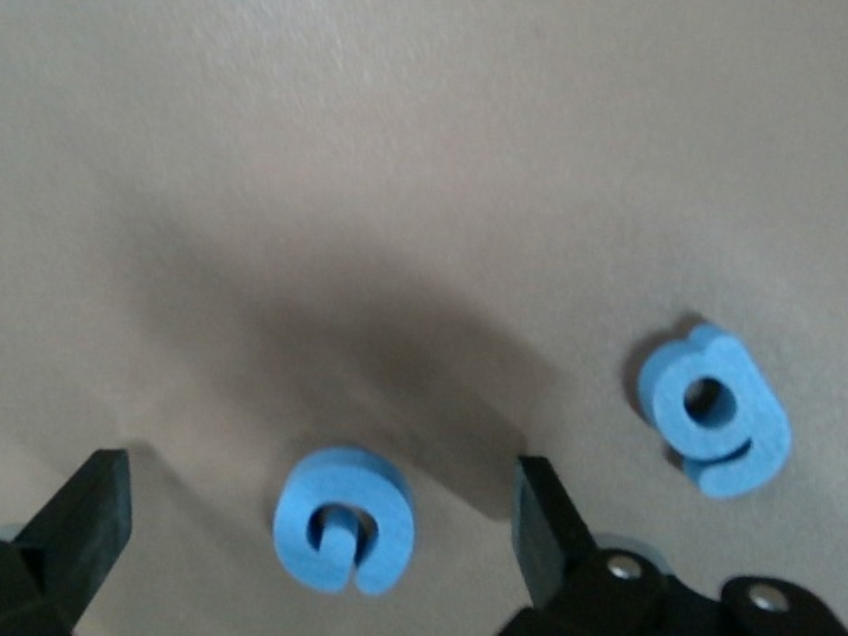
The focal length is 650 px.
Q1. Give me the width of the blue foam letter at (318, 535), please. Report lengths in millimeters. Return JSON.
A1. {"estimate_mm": 31}

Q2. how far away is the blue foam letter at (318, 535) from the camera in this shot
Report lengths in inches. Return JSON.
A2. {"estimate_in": 5.9}

